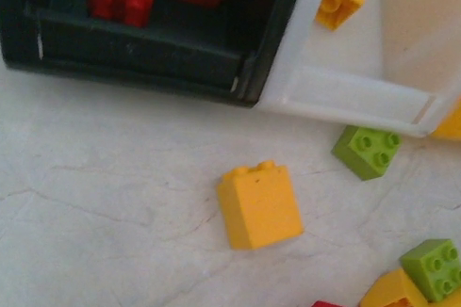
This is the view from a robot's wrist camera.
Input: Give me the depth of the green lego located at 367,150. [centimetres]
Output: 23.0 cm
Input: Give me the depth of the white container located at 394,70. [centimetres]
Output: 25.6 cm
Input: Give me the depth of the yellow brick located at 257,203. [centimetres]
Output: 19.0 cm
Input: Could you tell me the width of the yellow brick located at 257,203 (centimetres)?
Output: 4.0 cm
